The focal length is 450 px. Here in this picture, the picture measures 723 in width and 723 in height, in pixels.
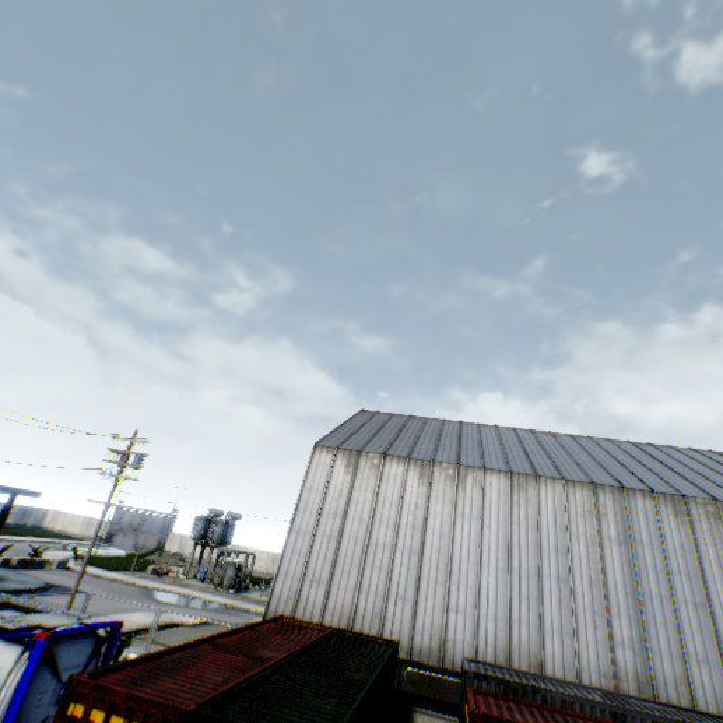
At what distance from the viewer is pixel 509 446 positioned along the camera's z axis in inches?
1217

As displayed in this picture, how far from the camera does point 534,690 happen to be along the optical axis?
1533 centimetres

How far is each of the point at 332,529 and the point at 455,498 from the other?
6.91 metres

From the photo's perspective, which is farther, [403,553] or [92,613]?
[92,613]

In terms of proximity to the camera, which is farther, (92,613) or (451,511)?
(92,613)

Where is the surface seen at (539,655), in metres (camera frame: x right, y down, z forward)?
(7.88, 13.04, 20.19)

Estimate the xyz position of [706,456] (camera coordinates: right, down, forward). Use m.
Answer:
(24.70, 6.87, 31.88)

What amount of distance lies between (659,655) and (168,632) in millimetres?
23513

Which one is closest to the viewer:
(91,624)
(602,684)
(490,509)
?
(91,624)

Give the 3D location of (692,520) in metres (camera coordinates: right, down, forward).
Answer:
(16.68, 8.07, 22.57)

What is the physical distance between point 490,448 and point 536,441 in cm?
526

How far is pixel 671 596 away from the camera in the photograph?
819 inches

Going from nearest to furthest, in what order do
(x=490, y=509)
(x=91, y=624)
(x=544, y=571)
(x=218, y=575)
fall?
1. (x=91, y=624)
2. (x=544, y=571)
3. (x=490, y=509)
4. (x=218, y=575)

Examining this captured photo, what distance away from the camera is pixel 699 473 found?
2775cm

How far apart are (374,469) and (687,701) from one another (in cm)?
1664

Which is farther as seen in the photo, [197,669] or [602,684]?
[602,684]

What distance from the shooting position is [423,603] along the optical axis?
72.2 ft

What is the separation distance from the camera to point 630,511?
76.2 ft

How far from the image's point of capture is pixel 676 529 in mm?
22437

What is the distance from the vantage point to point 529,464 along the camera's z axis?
2687 centimetres

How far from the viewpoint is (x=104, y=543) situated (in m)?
74.4

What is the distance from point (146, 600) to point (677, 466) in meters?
39.5

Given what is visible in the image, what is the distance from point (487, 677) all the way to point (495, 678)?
28 centimetres
